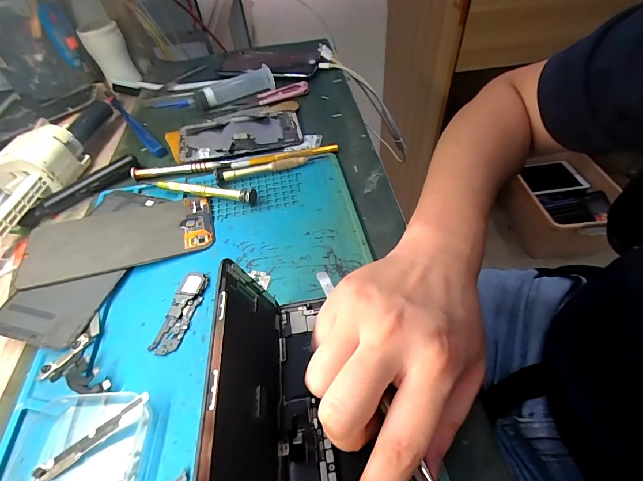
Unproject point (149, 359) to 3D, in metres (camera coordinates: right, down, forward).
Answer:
(-0.117, 0.081, 0.219)

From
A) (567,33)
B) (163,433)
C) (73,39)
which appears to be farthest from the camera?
(567,33)

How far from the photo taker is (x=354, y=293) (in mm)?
178

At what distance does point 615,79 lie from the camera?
22.8 centimetres

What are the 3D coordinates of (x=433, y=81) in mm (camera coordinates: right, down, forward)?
(310, -439, 894)

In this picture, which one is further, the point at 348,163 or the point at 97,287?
the point at 348,163

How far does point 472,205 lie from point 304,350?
155mm

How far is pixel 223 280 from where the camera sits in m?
0.175

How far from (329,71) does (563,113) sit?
31.0 centimetres

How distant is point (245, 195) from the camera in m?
0.296

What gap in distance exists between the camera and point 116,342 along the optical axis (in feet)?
0.754

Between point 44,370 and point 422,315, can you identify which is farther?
point 44,370

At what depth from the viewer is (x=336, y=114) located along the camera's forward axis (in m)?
0.392

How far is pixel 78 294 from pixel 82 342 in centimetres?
4.3

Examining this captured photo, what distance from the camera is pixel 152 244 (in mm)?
275

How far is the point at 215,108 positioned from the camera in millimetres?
431

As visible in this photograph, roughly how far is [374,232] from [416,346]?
13.7cm

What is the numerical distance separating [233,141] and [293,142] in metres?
0.067

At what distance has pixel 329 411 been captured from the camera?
0.141m

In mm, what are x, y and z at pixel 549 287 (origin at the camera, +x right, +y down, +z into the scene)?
(315, 65, 446)

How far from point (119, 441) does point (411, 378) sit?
17.2 centimetres

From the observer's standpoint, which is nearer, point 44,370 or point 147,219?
point 44,370

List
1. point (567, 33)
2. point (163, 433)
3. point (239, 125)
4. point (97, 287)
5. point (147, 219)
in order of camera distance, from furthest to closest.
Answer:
point (567, 33) → point (239, 125) → point (147, 219) → point (97, 287) → point (163, 433)
